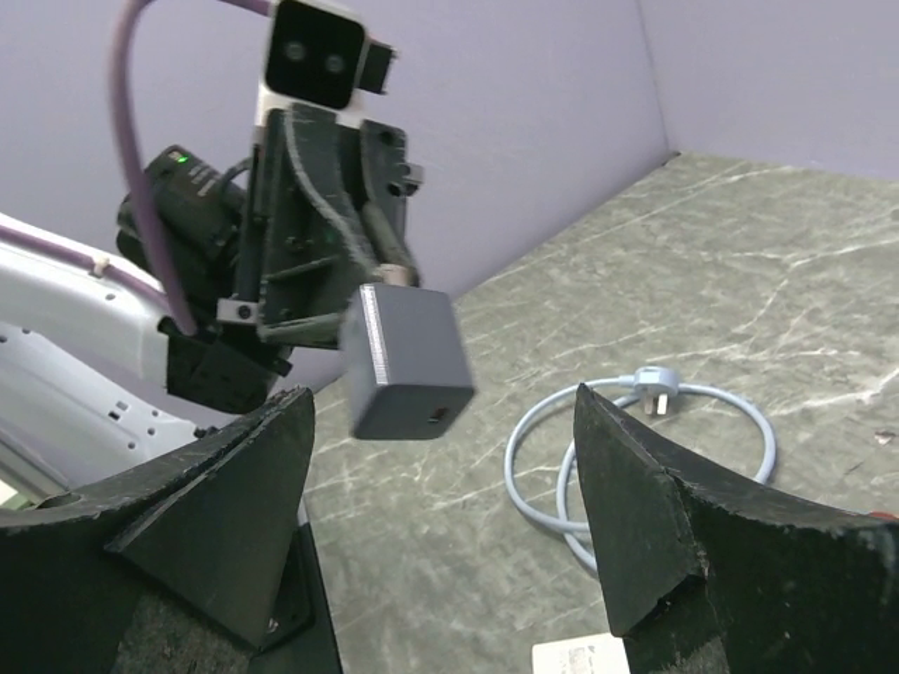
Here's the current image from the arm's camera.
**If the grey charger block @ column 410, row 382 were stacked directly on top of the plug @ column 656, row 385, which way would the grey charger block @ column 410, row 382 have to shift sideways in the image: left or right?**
right

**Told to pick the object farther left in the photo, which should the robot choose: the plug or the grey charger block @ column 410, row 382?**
the grey charger block

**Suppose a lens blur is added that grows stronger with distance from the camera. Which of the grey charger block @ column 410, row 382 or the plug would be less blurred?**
the grey charger block

